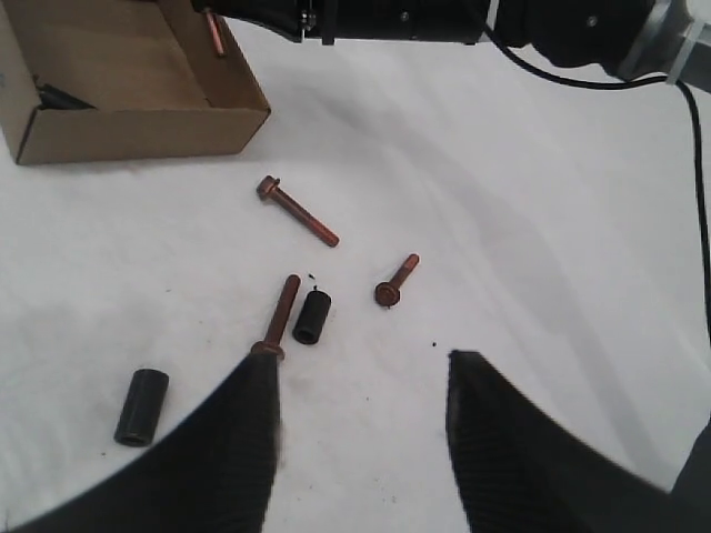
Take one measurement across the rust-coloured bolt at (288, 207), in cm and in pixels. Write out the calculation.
Actual size ≈ 6.9 cm
Edge pixels: (262, 182), (329, 246)
Apparent size = sqrt((329 - 262)^2 + (246 - 182)^2) = 93 px
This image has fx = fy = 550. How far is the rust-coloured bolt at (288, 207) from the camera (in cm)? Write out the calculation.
Distance = focal length * actual size / apparent size = 550 * 6.9 / 93 = 40.8 cm
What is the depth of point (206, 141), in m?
0.371
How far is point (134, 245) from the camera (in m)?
0.321
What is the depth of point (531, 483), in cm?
7.0
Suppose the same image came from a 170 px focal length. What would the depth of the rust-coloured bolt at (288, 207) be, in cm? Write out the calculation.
Distance = focal length * actual size / apparent size = 170 * 6.9 / 93 = 12.6 cm
